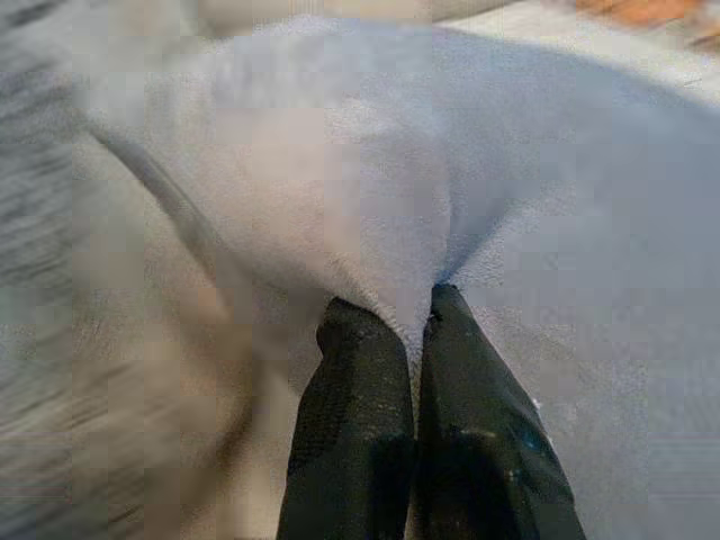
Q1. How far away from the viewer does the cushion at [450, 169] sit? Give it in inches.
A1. approximately 4.0 inches

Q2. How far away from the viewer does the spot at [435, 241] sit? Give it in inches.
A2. approximately 3.4 inches

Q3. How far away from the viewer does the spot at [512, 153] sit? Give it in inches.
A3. approximately 4.8 inches

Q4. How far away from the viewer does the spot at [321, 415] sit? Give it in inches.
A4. approximately 2.5 inches

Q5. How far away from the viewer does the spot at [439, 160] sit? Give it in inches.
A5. approximately 3.9 inches

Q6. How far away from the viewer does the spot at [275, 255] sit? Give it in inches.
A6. approximately 3.6 inches

